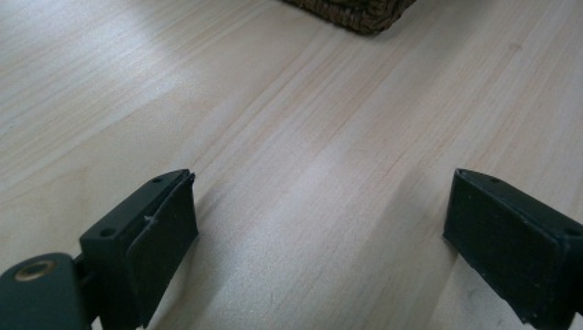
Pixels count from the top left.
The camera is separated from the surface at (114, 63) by 17.7 cm.
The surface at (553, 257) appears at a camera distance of 6.2 cm.
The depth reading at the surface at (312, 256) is 12.3 cm.
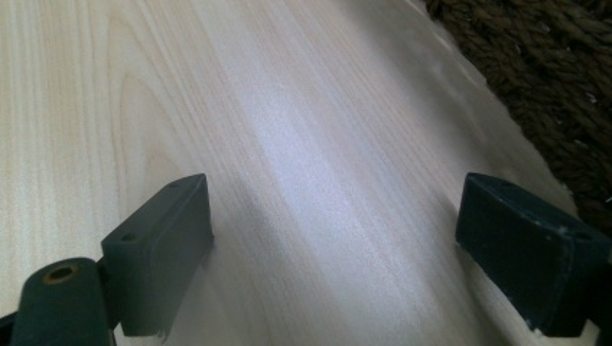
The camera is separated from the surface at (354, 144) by 11.6 cm.
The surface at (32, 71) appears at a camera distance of 13.4 cm.
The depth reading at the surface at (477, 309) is 9.2 cm.
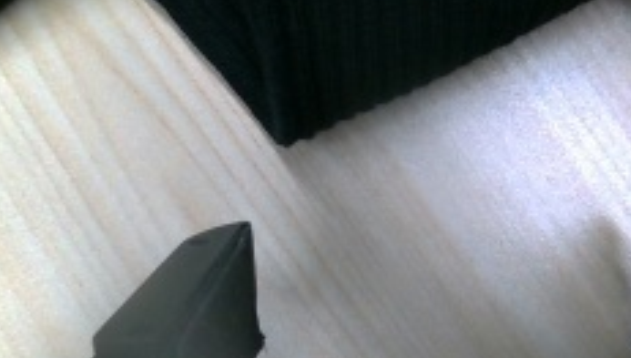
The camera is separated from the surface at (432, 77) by 10.9 cm.
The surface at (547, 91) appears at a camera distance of 10.9 cm.
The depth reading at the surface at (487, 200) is 11.1 cm.
